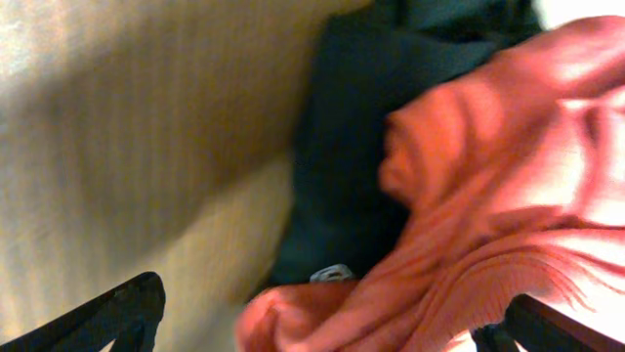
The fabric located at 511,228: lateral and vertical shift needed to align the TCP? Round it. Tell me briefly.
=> Correction is 6 cm right and 1 cm up.
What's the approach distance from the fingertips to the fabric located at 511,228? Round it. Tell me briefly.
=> 1 cm.
